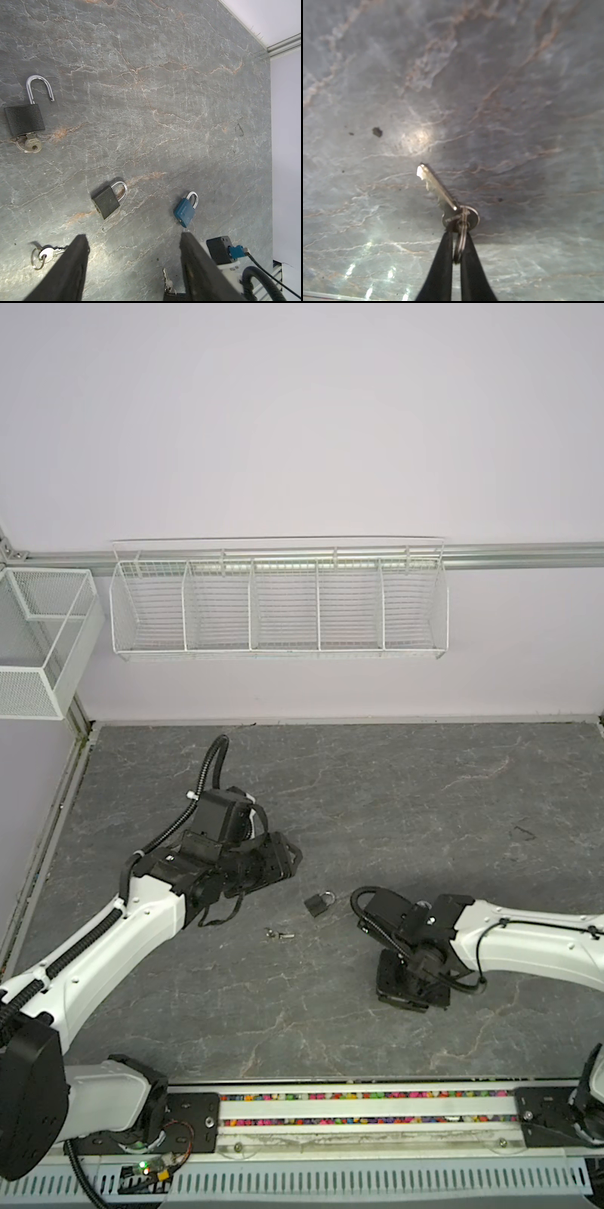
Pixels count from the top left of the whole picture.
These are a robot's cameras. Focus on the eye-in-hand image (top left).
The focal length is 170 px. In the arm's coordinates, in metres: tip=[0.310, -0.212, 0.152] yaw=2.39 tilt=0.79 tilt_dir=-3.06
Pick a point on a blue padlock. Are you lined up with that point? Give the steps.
Blue padlock: at (185, 208)
Where the gripper would land, going straight down: (65, 201)
Offset right in the image ≈ 0.205 m
Offset up in the image ≈ -0.032 m
Image right, in the arm's axes = (cos(yaw), sin(yaw)) = (cos(2.39), sin(2.39)) = (-0.731, 0.683)
Image up, in the arm's axes = (-sin(yaw), cos(yaw)) = (-0.683, -0.731)
Move = offset right · image right + offset up · image up = 0.205 · (-0.731, 0.683) + (-0.032) · (-0.683, -0.731) = (-0.128, 0.163) m
Goal = tip + move = (0.310, -0.212) + (-0.128, 0.163) = (0.182, -0.049) m
Length of the move = √((-0.128)² + 0.163²) = 0.207 m
Lined up (within 0.02 m)? 0.207 ≥ 0.02, so no
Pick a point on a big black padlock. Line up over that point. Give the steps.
Big black padlock: at (24, 121)
Where the gripper would land, going straight down: (65, 201)
Offset right in the image ≈ -0.047 m
Offset up in the image ≈ 0.084 m
Image right, in the arm's axes = (cos(yaw), sin(yaw)) = (cos(2.39), sin(2.39)) = (-0.731, 0.683)
Image up, in the arm's axes = (-sin(yaw), cos(yaw)) = (-0.683, -0.731)
Move = offset right · image right + offset up · image up = -0.047 · (-0.731, 0.683) + 0.084 · (-0.683, -0.731) = (-0.023, -0.094) m
Goal = tip + move = (0.310, -0.212) + (-0.023, -0.094) = (0.287, -0.306) m
Length of the move = √((-0.023)² + (-0.094)²) = 0.097 m
Lined up already (within 0.02 m)? 0.097 ≥ 0.02, so no
